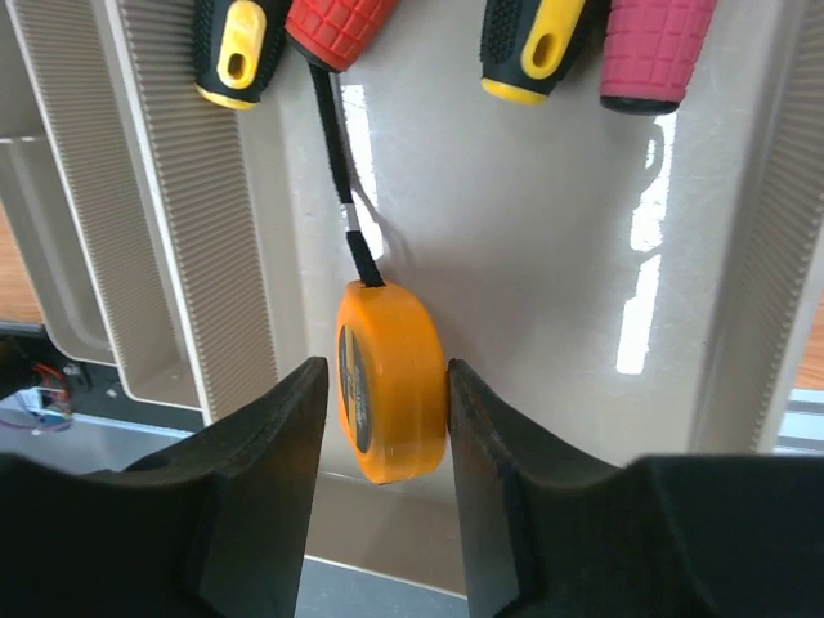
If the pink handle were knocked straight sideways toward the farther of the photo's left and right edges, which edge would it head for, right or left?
left
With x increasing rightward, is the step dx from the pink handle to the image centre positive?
no
